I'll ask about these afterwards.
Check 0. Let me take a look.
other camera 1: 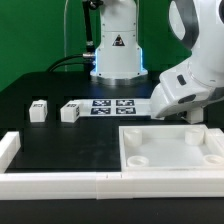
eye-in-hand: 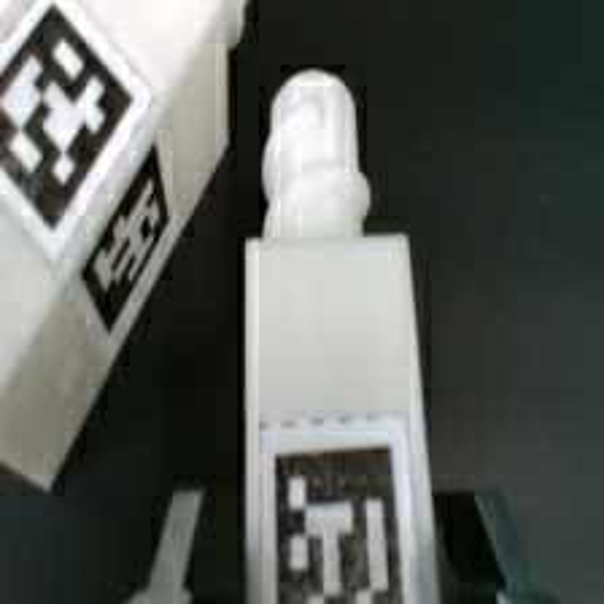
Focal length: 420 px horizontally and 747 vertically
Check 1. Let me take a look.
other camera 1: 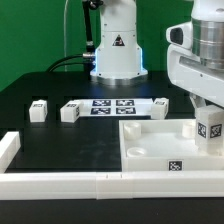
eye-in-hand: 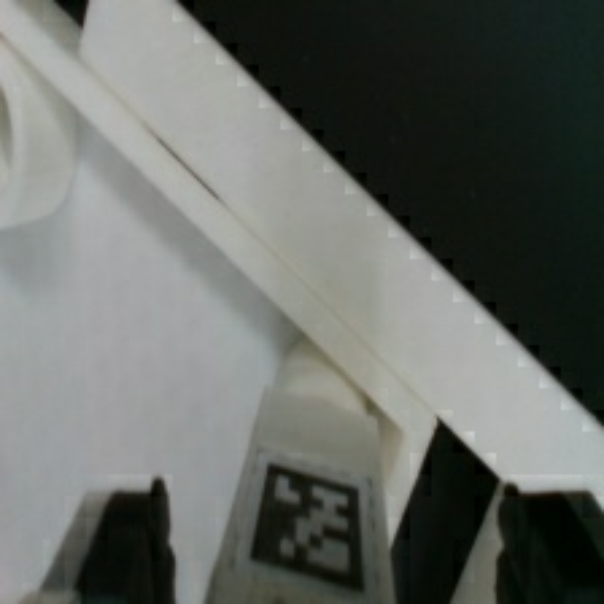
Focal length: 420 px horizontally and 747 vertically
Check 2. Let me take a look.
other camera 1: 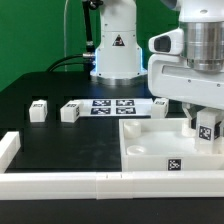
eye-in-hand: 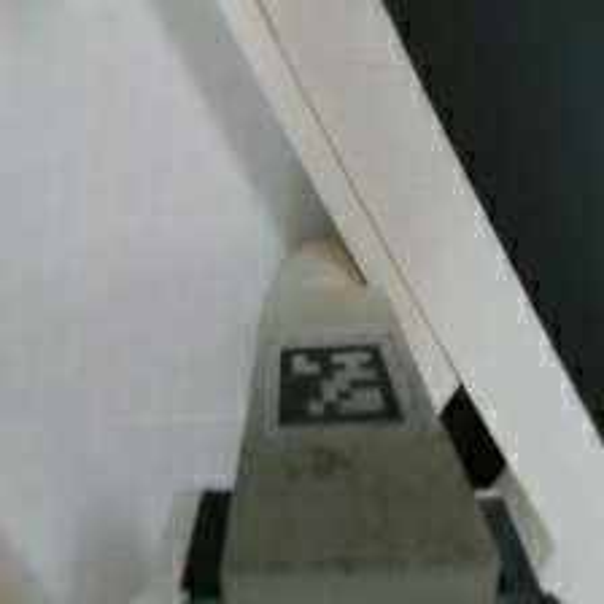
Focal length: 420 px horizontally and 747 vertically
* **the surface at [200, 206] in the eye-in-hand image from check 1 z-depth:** 0.12m
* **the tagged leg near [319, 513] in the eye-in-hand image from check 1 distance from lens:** 0.09m
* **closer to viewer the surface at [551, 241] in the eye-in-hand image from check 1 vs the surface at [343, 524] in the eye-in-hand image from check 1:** the surface at [343, 524] in the eye-in-hand image from check 1
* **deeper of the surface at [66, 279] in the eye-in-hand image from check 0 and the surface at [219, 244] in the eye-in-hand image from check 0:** the surface at [219, 244] in the eye-in-hand image from check 0
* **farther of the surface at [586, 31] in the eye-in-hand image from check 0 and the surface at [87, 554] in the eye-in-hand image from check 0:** the surface at [586, 31] in the eye-in-hand image from check 0
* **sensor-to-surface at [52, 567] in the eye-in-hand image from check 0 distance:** 0.09m
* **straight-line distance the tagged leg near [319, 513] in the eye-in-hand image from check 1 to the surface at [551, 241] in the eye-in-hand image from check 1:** 0.10m
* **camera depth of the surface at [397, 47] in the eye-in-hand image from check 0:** 0.13m
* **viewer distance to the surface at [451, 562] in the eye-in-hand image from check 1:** 0.15m
